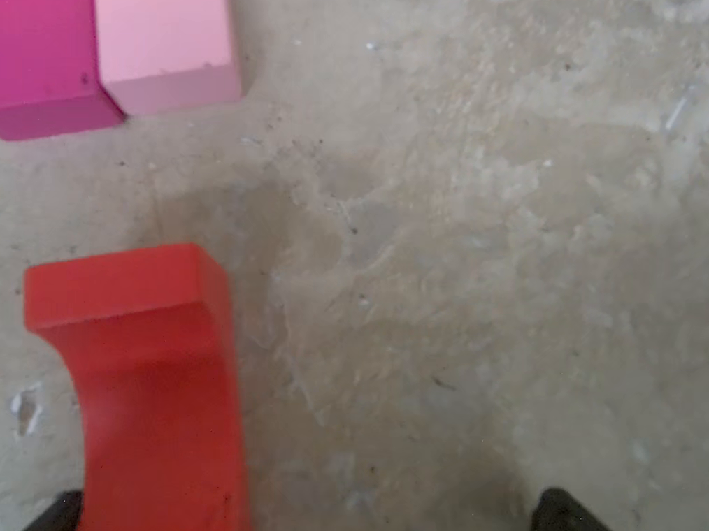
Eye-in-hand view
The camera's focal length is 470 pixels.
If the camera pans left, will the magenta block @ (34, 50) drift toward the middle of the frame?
Yes.
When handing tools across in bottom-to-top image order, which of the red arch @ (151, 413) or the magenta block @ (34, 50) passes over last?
The magenta block.
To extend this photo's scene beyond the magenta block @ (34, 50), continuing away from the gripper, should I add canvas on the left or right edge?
Left.
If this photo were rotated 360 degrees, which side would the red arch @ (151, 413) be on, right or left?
Left.
